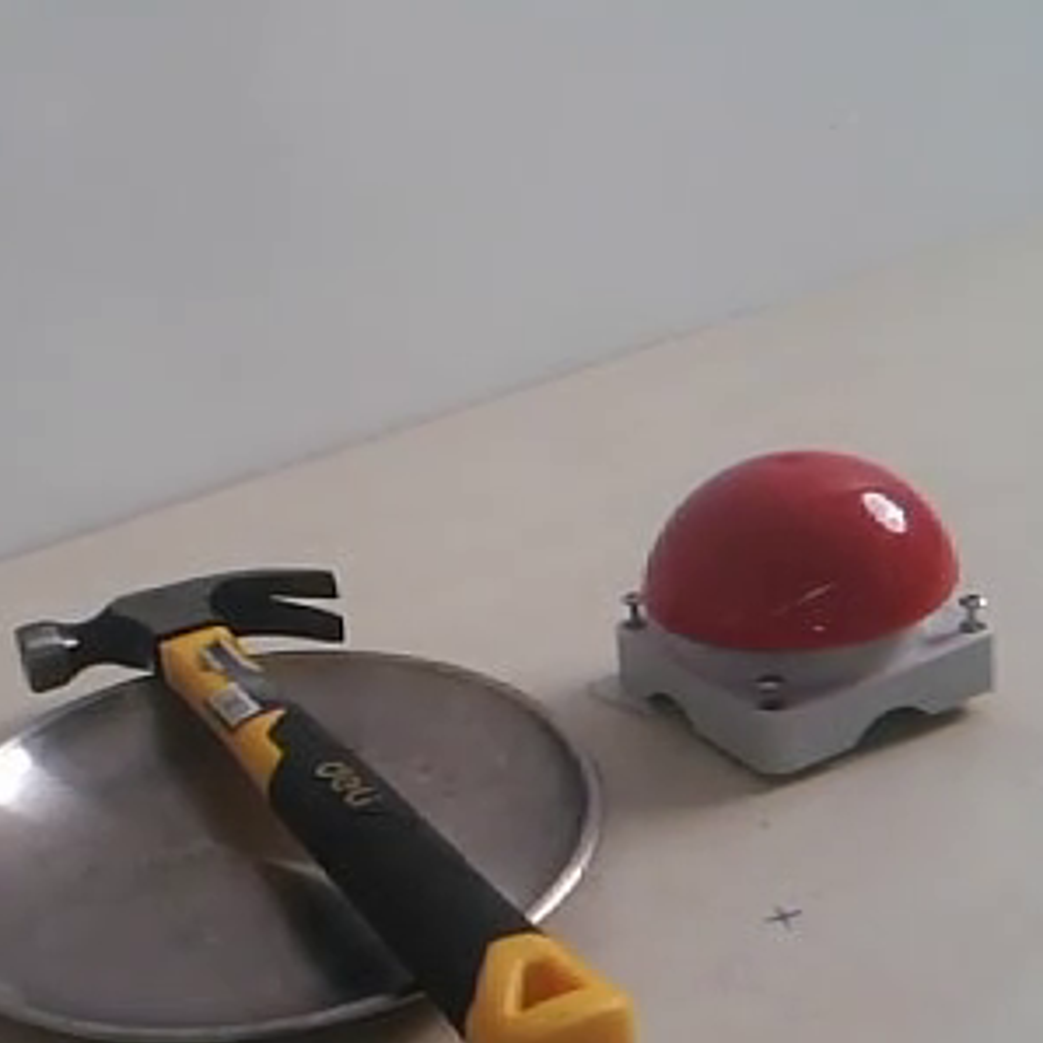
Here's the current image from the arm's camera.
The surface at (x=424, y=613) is 0.000m above the work surface.
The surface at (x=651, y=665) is 0.017m above the work surface.
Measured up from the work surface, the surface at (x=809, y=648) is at 0.038m.
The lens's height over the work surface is 0.286m.
